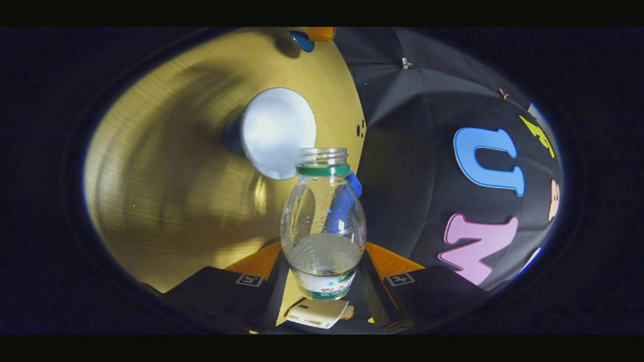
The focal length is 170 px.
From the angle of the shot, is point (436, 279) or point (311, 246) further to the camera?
point (311, 246)

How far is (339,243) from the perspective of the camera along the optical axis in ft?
0.332

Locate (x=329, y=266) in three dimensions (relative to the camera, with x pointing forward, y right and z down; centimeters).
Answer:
(10.2, 0.8, 5.3)

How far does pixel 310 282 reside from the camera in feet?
0.358

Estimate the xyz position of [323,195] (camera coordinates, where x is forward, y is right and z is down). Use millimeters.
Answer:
(98, 3, -1)

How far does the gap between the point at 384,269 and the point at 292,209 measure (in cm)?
7.5

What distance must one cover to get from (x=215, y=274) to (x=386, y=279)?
9.8cm

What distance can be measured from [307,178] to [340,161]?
0.075ft

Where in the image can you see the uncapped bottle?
(323, 221)

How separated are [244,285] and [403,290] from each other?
3.21 inches

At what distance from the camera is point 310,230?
0.100 metres

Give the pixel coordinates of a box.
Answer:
(317,312)

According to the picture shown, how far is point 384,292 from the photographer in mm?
69

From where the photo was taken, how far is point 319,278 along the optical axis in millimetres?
104

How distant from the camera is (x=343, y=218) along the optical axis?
10.0 centimetres

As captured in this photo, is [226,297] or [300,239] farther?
[300,239]

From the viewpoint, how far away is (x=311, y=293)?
120 millimetres

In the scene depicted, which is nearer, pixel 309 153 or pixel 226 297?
pixel 226 297

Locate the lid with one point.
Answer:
(302, 40)

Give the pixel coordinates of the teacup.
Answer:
(277, 132)

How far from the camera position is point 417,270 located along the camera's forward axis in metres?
0.079
